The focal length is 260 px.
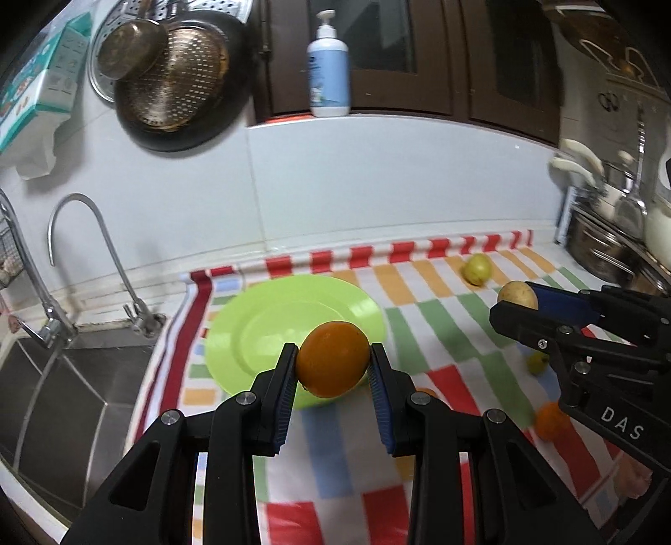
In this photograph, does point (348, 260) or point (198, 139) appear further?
point (348, 260)

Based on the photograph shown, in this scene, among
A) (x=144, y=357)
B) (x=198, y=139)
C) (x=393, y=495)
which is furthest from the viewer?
(x=144, y=357)

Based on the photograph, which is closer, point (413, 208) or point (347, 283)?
point (347, 283)

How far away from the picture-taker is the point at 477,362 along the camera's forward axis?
0.259m

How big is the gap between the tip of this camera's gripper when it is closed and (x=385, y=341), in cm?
18.6

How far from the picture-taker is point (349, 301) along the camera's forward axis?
0.348 meters

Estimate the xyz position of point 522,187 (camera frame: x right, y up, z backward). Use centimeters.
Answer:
(41.5, 21.3, -42.0)

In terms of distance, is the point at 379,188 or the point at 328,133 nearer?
the point at 328,133

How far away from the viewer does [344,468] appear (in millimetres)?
182

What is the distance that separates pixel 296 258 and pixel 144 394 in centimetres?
30.5

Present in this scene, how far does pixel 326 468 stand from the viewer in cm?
18.2

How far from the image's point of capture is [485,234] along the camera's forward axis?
44.6 cm

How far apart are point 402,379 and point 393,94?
0.466 m

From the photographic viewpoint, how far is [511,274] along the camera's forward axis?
0.397m

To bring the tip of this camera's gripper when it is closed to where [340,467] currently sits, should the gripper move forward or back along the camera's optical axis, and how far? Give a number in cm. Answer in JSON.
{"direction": "forward", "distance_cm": 5.2}

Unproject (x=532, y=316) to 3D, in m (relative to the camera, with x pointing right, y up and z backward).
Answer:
(0.098, -0.015, -0.098)

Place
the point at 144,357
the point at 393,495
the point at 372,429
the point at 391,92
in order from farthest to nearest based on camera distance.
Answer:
the point at 391,92 → the point at 144,357 → the point at 372,429 → the point at 393,495

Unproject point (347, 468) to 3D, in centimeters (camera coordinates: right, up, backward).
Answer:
(1.3, -15.8, -18.1)

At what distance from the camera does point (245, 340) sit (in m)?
0.308

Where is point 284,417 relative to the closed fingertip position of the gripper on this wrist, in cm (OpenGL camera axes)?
(-1.6, -1.1, 5.1)

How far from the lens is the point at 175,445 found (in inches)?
2.06

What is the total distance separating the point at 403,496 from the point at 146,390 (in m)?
0.311

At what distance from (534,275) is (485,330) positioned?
0.228 metres

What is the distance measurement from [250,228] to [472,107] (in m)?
0.496

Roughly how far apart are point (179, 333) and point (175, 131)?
28.5 cm

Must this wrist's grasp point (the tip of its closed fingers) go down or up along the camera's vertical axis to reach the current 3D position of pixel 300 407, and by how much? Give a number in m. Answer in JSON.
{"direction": "down", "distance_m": 0.079}

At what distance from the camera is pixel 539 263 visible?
41.3 cm
